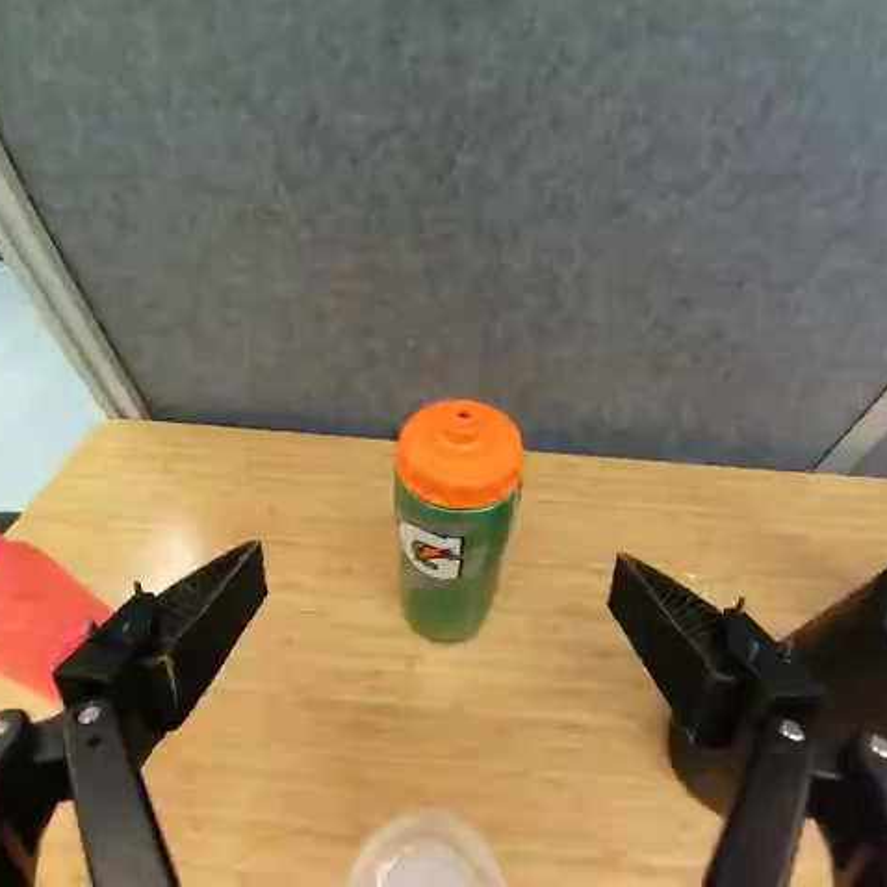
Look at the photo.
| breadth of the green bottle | 6 centimetres. |
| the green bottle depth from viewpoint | 23 centimetres. |
